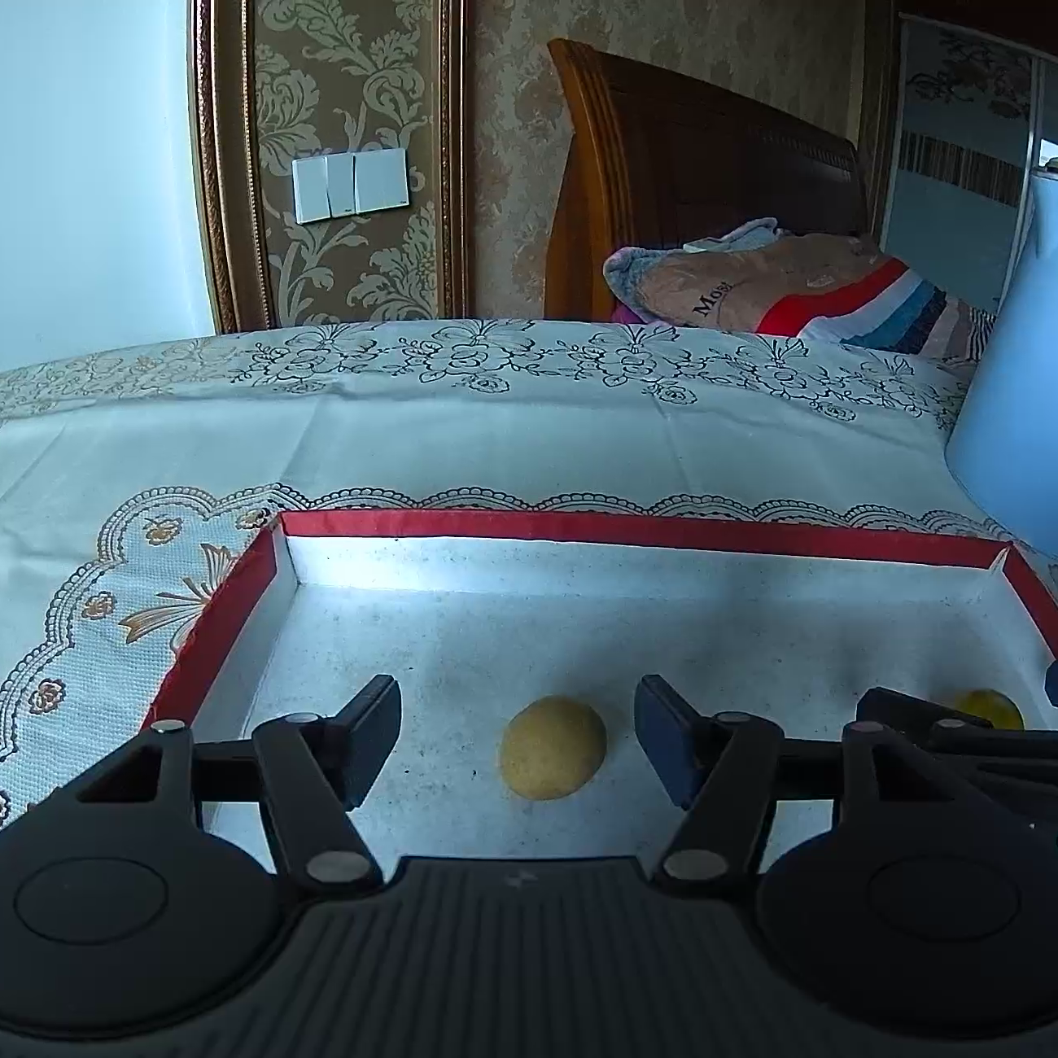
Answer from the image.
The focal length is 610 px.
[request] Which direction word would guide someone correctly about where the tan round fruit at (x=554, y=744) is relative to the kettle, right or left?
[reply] left
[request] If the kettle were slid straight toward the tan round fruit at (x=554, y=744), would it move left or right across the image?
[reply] left
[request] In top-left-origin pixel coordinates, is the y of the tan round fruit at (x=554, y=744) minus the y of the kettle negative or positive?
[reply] positive
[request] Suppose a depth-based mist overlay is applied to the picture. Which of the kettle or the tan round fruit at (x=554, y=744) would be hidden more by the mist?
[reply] the kettle
